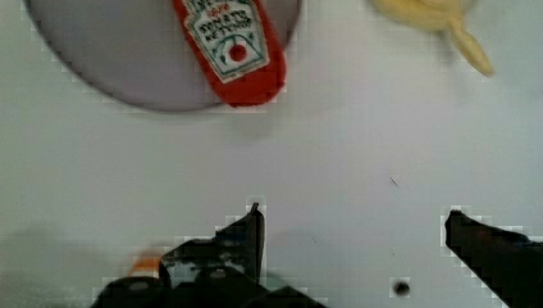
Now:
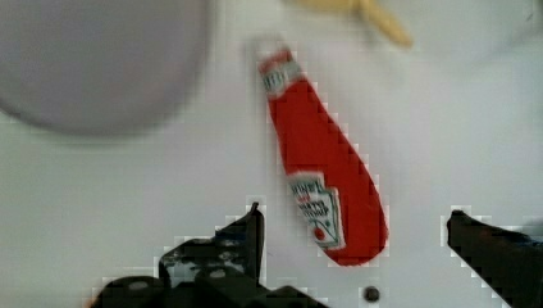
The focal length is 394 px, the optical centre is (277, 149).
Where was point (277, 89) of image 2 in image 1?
moved
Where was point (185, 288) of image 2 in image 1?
on the gripper
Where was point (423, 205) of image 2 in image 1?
[329, 198]
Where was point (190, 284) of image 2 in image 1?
on the gripper
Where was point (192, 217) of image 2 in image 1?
[113, 183]
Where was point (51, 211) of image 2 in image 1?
out of view
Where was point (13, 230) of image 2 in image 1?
out of view
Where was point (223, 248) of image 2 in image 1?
on the gripper
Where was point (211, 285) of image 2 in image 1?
on the gripper
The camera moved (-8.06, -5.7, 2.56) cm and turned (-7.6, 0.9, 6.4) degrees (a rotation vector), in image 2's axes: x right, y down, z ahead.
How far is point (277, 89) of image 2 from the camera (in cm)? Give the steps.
In image 1: it moved, so can't triangulate
Estimated depth ≈ 32.3 cm
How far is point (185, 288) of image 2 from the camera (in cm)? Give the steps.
In image 1: it moves with the camera, so can't triangulate
Estimated depth ≈ 10.3 cm
